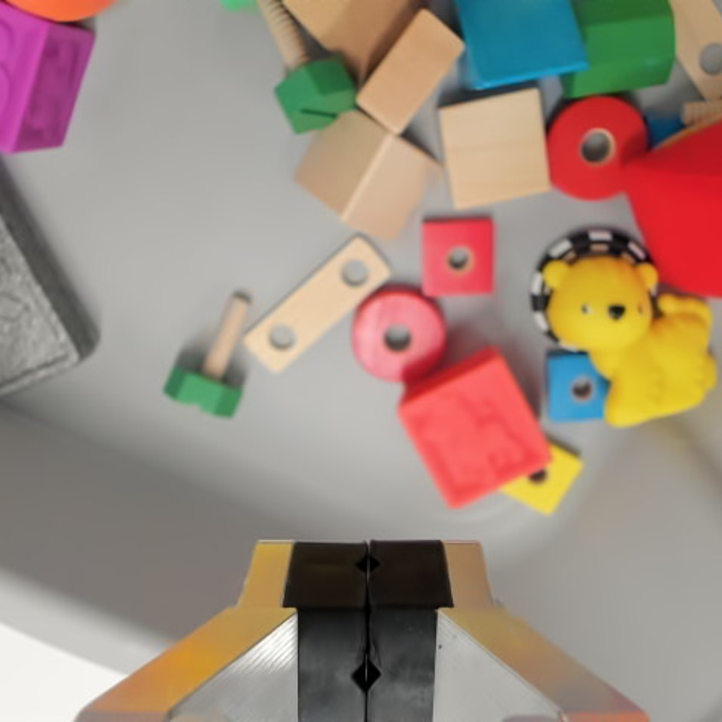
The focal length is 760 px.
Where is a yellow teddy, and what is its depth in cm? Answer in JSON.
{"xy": [655, 360], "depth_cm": 36.0}
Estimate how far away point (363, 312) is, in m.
0.38
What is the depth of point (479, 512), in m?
0.42
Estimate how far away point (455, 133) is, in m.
0.34
